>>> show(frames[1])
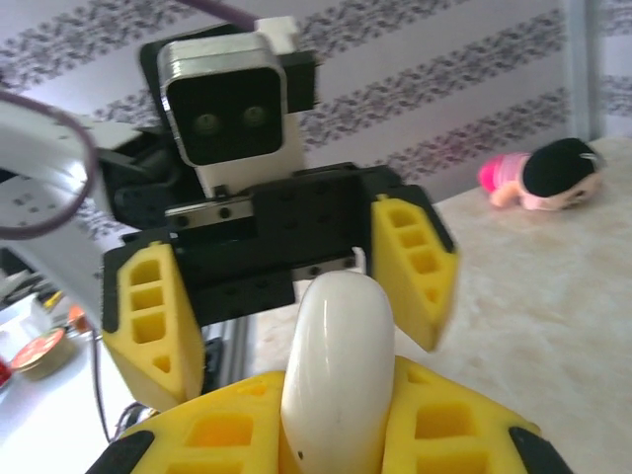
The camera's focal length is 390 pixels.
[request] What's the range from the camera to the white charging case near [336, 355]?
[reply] 0.066 m
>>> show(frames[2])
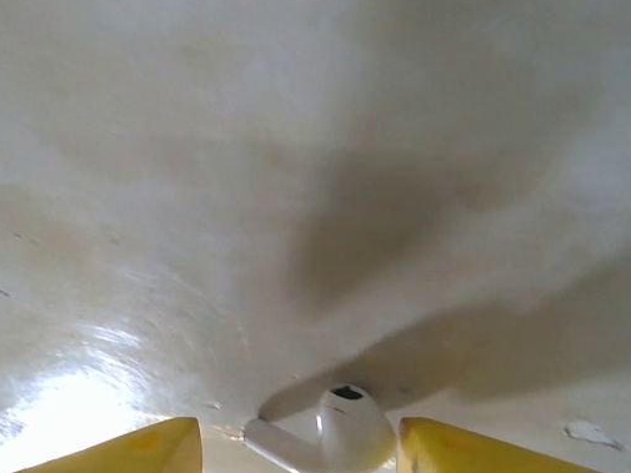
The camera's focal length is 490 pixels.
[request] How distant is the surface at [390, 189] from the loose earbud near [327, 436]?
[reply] 0.049 m
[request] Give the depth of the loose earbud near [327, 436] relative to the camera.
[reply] 0.090 m
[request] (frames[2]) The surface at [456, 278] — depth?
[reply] 0.074 m
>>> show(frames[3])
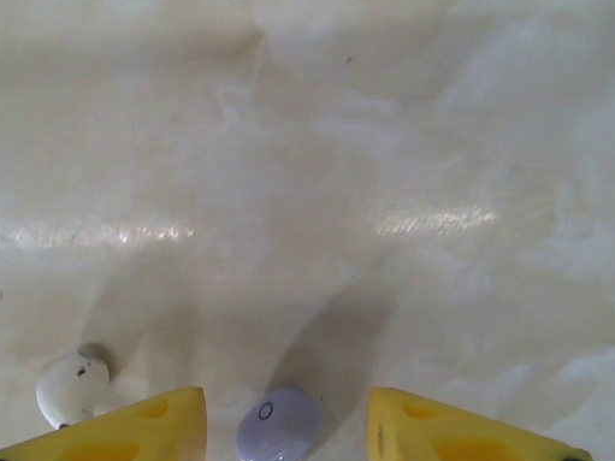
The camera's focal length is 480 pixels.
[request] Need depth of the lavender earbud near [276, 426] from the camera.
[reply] 0.108 m
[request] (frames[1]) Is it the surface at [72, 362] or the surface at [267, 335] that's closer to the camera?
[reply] the surface at [267, 335]
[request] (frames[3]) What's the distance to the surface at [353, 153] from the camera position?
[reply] 0.114 m
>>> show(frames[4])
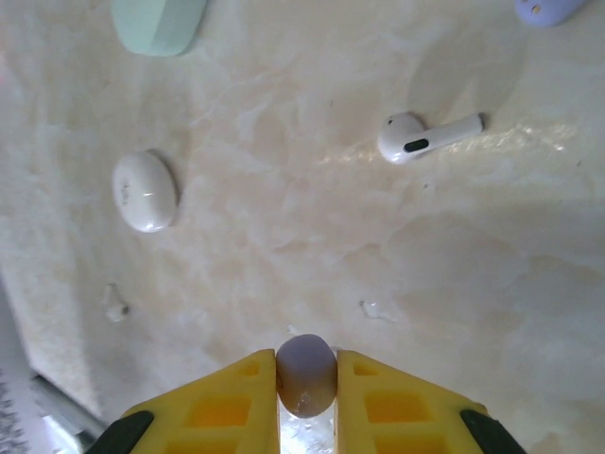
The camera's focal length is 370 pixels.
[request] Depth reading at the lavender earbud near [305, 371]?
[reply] 0.081 m
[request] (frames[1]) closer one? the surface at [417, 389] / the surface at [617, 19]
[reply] the surface at [417, 389]
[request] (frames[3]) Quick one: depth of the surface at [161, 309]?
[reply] 0.116 m
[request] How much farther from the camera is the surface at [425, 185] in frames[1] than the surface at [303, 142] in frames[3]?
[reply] 0.657 m
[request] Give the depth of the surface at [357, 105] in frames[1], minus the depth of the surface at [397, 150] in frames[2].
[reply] 0.626 m
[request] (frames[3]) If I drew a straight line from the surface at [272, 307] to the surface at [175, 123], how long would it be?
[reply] 0.050 m
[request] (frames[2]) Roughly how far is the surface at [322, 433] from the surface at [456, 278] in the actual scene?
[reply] 0.040 m
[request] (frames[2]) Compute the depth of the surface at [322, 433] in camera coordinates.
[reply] 0.091 m
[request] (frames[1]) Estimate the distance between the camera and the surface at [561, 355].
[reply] 0.382 m
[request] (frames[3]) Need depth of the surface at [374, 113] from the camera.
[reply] 0.113 m
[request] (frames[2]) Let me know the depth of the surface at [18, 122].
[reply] 0.071 m
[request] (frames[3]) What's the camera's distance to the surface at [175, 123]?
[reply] 0.111 m
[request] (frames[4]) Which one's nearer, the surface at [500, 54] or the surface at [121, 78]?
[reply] the surface at [500, 54]
